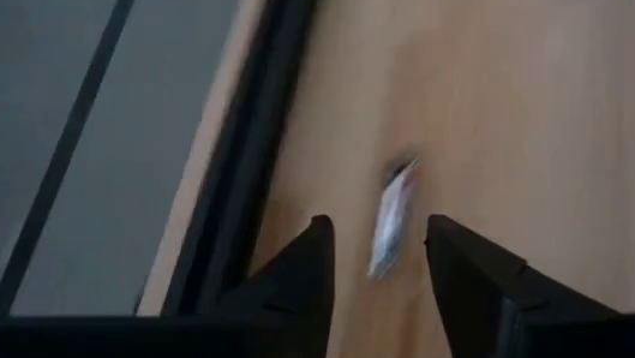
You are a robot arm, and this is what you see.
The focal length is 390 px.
> Camera distance of the surface at x=228, y=121? Use a full sentence.
The surface at x=228, y=121 sits 15.4 cm from the camera.
> Camera distance of the surface at x=589, y=15? Use a full sentence.
The surface at x=589, y=15 sits 14.8 cm from the camera.
> Camera distance of the surface at x=59, y=345? Use a full sentence.
The surface at x=59, y=345 sits 3.8 cm from the camera.
> Camera distance of the surface at x=601, y=31? Use a full sentence.
The surface at x=601, y=31 sits 14.6 cm from the camera.
